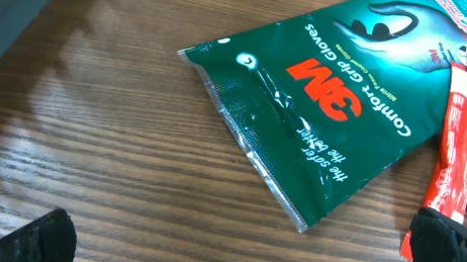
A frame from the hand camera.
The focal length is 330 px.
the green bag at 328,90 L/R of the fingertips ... Right.
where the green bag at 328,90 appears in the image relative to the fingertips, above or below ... Above.
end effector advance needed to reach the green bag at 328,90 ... 5 inches.
